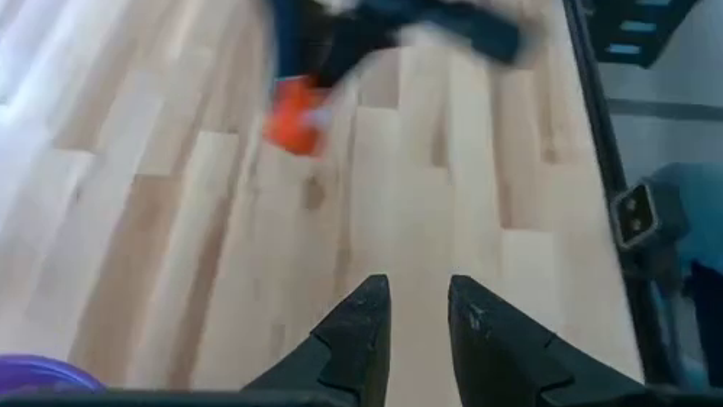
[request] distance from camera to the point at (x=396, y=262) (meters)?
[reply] 0.366 m
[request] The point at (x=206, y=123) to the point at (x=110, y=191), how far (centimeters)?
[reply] 10.0 cm
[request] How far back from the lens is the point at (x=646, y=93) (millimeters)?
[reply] 1681 mm
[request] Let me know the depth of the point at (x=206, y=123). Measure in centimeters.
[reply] 43.5 cm
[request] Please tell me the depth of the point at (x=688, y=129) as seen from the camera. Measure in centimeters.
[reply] 159.8 cm
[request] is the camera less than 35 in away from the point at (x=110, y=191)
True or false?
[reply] true
